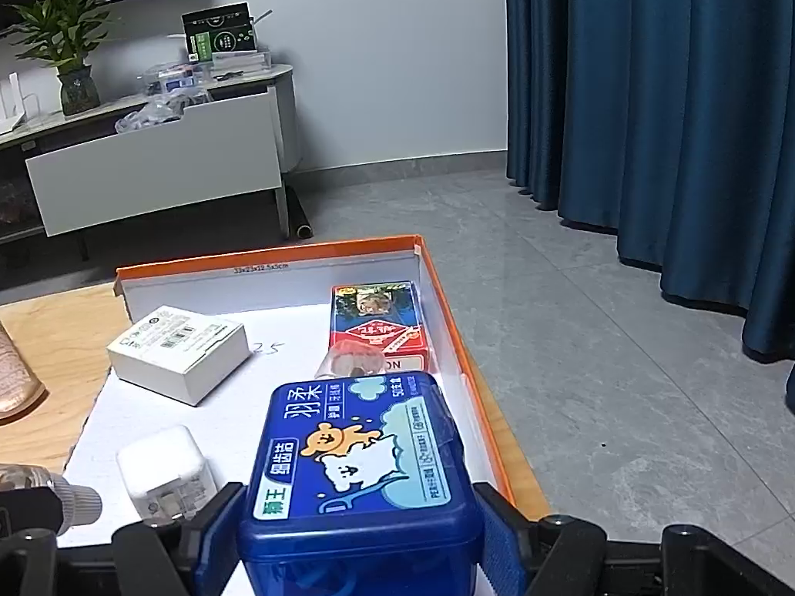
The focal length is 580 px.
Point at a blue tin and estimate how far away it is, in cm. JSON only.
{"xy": [361, 522], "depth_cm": 11.7}
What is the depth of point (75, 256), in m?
1.566
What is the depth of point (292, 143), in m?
1.426
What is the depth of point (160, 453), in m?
0.265
